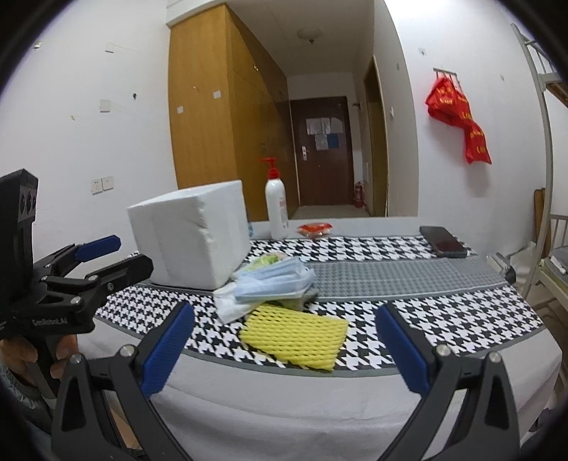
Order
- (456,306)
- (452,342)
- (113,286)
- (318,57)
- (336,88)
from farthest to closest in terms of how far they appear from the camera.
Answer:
(336,88), (318,57), (456,306), (452,342), (113,286)

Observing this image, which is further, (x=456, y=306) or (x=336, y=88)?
(x=336, y=88)

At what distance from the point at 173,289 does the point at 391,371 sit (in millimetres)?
371

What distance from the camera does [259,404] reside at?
0.16 meters

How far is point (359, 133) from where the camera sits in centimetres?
333.7

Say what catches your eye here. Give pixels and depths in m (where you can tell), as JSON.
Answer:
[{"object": "yellow foam net", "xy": [295, 335]}, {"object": "table", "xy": [320, 408], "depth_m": 0.147}, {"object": "red packet", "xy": [314, 229], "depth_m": 0.520}, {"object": "white pump bottle", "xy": [277, 206], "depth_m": 0.505}, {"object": "black phone", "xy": [442, 241], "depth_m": 0.388}, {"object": "white foam box", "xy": [190, 234], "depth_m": 0.313}]

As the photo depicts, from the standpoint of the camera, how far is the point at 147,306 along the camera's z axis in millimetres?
310

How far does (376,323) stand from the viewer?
0.10 metres

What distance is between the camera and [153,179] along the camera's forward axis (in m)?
1.39

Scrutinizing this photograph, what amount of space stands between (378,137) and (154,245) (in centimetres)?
284.9

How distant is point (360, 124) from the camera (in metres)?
3.15

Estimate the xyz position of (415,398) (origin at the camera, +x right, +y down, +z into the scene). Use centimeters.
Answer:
(11.9, 14.2, 13.1)

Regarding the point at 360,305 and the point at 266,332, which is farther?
the point at 360,305

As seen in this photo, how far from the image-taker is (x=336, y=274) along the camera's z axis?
1.174ft

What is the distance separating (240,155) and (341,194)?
2.67m

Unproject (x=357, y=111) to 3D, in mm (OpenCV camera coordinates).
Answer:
(1279, -2295, 3189)

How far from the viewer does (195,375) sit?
0.619 feet

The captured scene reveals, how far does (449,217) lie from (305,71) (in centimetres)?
346.4
